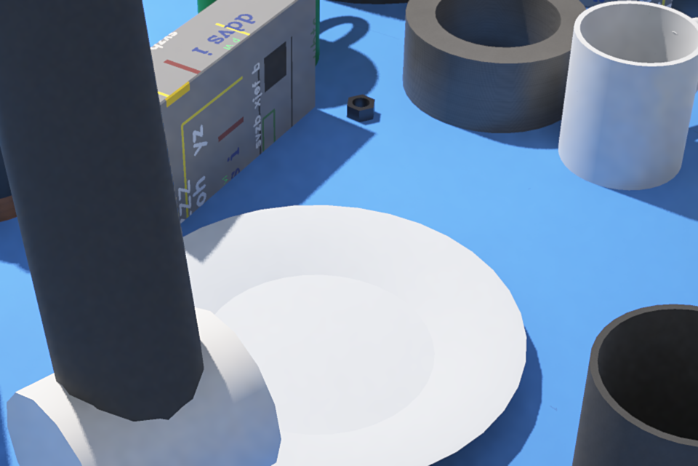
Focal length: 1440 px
[INFO] farther target (the plate at (362, 330), the nut at (360, 108)): the nut
[INFO] depth order the surface at (603, 97) vs the surface at (163, 241) - farther: the surface at (603, 97)
[INFO] the box at (232, 89) distance from lens: 30.6 inches
[INFO] the nut at (360, 108) to the surface at (195, 392) dist: 15.0 inches
[INFO] measured depth of the surface at (173, 140): 29.2 inches
[INFO] nearest pick (the surface at (271, 392), the surface at (195, 392)): the surface at (195, 392)
[INFO] the surface at (96, 167) depth from viewpoint: 17.4 inches
